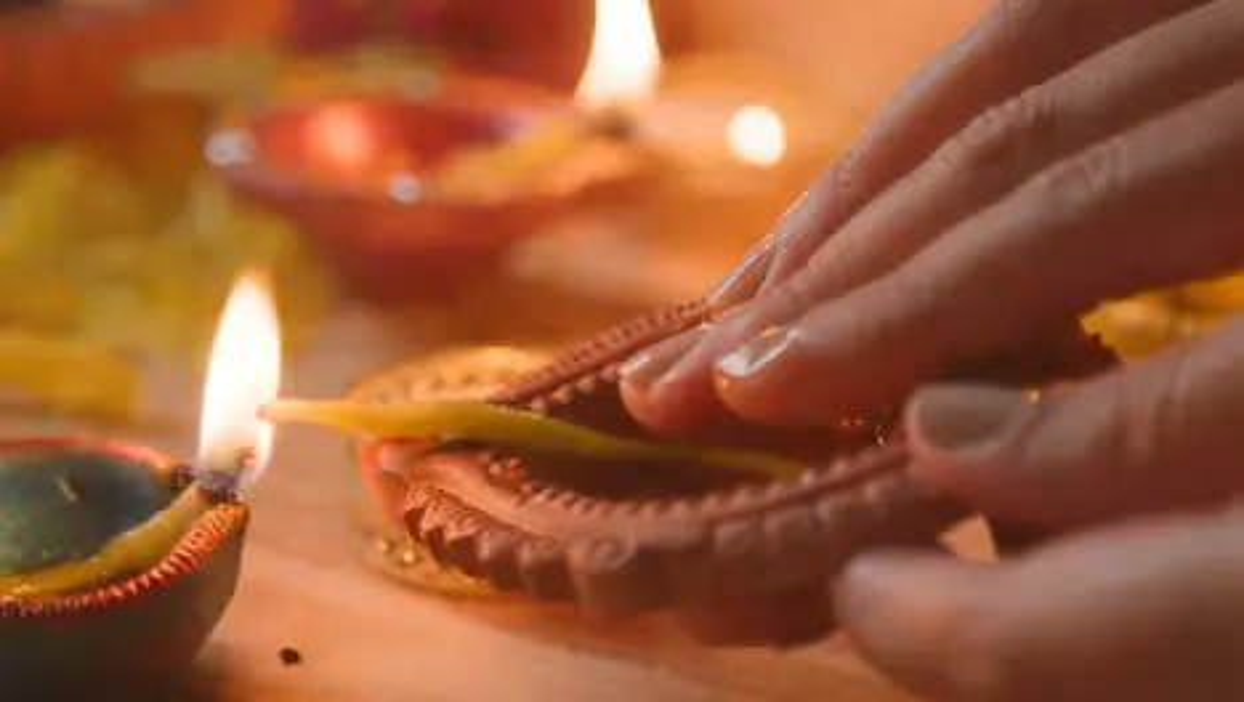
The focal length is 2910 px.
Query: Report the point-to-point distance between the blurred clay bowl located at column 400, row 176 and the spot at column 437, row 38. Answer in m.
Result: approx. 0.189 m
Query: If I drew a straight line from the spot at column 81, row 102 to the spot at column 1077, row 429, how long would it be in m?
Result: approx. 0.376 m
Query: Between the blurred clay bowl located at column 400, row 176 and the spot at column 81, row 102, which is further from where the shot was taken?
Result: the spot at column 81, row 102
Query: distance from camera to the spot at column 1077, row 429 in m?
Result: approx. 0.303 m
